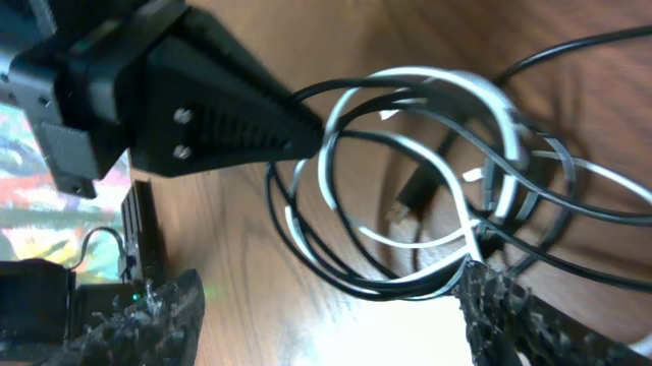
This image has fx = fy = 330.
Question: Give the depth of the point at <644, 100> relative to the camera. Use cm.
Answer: approximately 14.5 centimetres

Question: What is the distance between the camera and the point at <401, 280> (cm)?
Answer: approximately 19.7 centimetres

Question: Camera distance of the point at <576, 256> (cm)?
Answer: approximately 15.0 centimetres

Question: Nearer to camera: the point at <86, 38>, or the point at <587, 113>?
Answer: the point at <86, 38>

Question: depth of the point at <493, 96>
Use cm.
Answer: approximately 16.1 centimetres

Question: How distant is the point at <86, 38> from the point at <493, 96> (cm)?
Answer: approximately 17.4 centimetres

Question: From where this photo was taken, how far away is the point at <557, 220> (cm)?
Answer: approximately 15.7 centimetres

